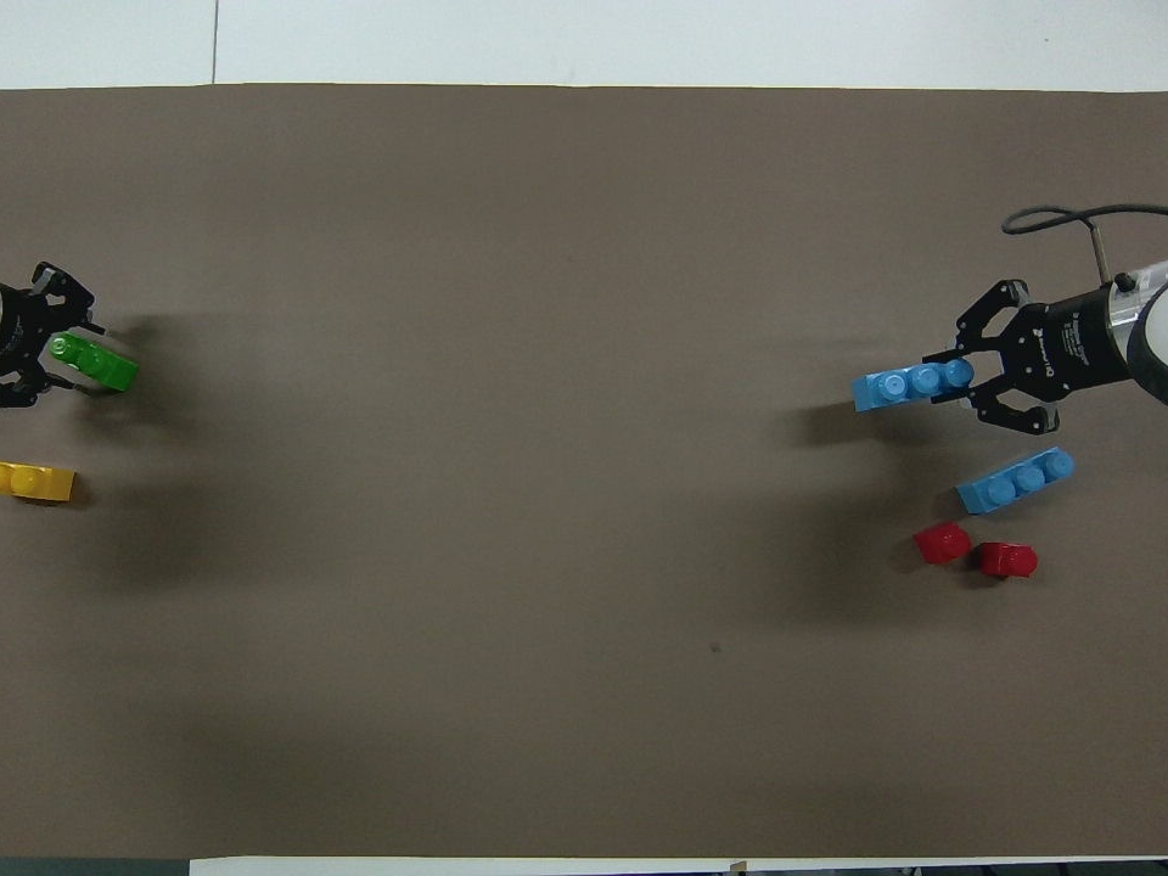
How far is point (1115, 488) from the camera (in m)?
0.85
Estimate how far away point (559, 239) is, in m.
0.88
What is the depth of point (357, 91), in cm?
89.4
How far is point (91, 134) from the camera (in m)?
0.89
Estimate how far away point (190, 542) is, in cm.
84.2
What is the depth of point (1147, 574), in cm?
84.2
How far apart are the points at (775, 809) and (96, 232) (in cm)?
91.3
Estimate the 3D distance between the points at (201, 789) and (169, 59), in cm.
76.6
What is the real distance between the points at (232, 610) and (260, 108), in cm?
52.9
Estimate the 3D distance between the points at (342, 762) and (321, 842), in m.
0.08
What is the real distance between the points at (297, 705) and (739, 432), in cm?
52.3
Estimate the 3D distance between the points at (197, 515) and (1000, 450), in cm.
81.9
